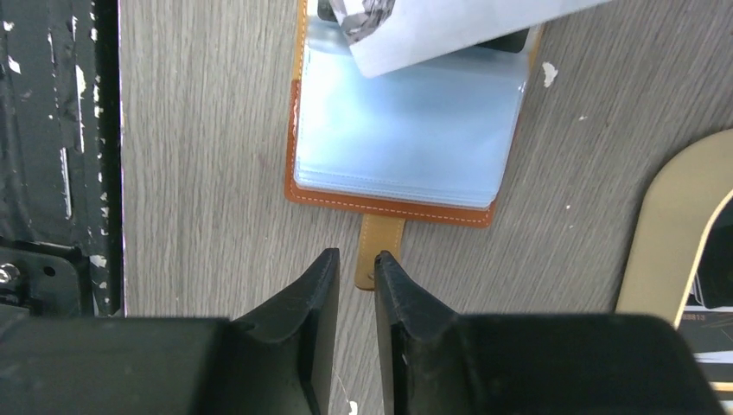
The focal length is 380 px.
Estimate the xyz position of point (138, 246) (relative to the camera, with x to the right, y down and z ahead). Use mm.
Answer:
(-122, 19, 203)

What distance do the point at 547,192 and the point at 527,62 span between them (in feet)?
0.22

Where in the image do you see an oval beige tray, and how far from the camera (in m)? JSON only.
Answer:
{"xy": [666, 225], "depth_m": 0.163}

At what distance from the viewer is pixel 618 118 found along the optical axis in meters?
0.17

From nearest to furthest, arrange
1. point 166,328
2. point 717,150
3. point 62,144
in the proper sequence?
point 166,328
point 717,150
point 62,144

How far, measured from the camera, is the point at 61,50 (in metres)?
0.17

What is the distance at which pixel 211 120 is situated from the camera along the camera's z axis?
17.7 centimetres

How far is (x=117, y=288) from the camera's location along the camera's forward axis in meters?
0.22

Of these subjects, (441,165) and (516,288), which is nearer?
(441,165)

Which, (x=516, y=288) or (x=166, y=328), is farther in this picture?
(x=516, y=288)

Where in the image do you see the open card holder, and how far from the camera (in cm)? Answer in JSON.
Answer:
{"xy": [398, 130], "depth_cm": 16.4}

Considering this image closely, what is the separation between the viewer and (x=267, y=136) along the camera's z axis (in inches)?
7.05

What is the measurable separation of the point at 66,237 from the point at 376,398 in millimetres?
205

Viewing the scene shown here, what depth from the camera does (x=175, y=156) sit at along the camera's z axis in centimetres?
18.4

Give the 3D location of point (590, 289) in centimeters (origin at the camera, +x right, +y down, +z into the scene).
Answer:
(12.9, 4.3, 20.9)

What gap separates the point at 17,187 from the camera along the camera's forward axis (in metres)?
0.19

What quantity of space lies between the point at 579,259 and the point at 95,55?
0.850 ft

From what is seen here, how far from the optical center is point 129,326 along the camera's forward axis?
1.33 inches
